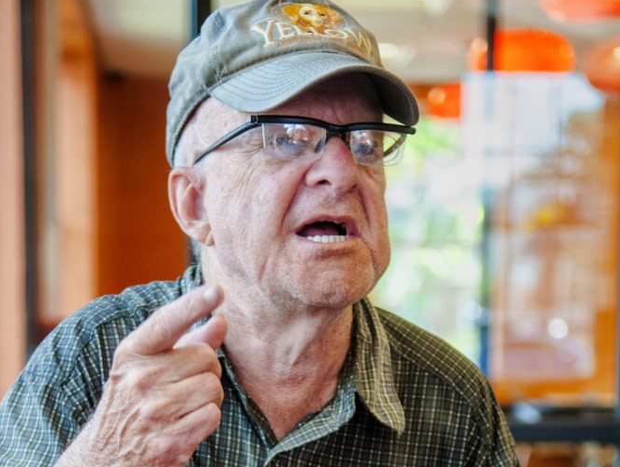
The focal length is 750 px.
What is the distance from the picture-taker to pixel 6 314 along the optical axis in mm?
2723

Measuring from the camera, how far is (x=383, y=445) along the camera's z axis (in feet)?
3.87

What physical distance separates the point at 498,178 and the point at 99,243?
3918 millimetres

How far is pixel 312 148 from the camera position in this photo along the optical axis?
1089 mm

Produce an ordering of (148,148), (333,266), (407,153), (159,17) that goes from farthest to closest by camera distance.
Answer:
(148,148)
(407,153)
(159,17)
(333,266)

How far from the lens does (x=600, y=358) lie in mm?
6221

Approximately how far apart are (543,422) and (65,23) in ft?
14.9

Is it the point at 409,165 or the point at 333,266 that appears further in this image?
the point at 409,165

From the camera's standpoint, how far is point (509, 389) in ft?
19.7

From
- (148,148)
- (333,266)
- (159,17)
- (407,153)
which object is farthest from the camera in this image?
(148,148)

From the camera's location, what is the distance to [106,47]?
7041 millimetres

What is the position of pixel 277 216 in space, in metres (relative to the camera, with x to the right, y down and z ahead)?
(-0.05, -0.02, 1.08)

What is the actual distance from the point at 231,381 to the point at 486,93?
19.2 ft

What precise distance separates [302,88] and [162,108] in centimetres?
734

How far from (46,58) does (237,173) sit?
420 cm

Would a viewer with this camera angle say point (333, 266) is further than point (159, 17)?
No

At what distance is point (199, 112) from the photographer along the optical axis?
1.19 metres

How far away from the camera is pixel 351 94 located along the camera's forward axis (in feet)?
3.75

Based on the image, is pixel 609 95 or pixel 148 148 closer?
pixel 609 95

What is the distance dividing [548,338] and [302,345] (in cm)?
561

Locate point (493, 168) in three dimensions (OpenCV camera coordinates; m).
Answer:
(1.59, -0.56, 6.56)

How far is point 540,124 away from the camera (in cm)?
645

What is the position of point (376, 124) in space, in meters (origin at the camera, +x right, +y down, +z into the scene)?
(0.10, -0.16, 1.11)
